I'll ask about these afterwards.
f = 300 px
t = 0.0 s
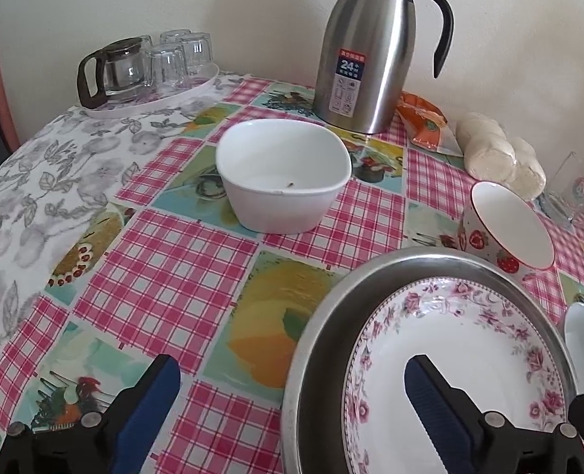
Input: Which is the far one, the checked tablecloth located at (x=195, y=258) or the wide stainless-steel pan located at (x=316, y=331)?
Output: The checked tablecloth.
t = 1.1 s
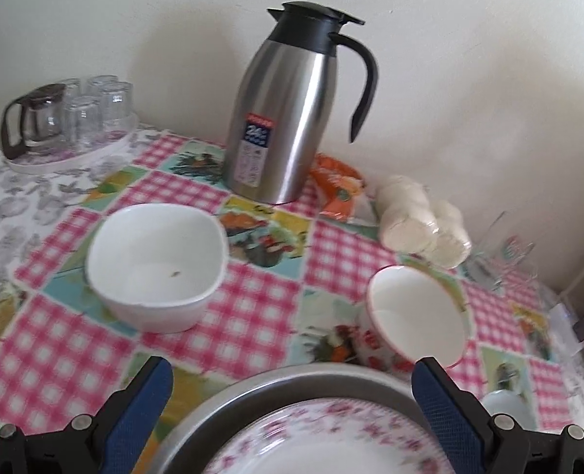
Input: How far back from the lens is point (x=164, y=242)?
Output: 26.7 centimeters.
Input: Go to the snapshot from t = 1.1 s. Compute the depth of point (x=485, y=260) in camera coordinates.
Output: 42.6 centimeters.
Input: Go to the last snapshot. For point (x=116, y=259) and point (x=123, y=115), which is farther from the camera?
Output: Point (x=123, y=115).
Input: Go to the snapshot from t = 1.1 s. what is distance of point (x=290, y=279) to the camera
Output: 31.3 centimeters.
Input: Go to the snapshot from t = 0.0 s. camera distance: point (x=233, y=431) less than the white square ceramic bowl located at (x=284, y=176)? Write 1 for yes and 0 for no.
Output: 1
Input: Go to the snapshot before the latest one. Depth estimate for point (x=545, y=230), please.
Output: 23.6 centimeters.
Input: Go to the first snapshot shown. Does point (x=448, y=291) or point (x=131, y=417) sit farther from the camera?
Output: Point (x=448, y=291).
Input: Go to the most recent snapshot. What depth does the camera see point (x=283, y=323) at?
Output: 26.8 centimeters.
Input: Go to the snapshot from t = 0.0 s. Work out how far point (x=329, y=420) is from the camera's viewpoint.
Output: 11.3 centimeters.
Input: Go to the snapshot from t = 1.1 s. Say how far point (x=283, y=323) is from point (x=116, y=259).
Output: 16.4 centimeters.
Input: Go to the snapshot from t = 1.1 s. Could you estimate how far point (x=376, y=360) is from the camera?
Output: 22.8 centimeters.
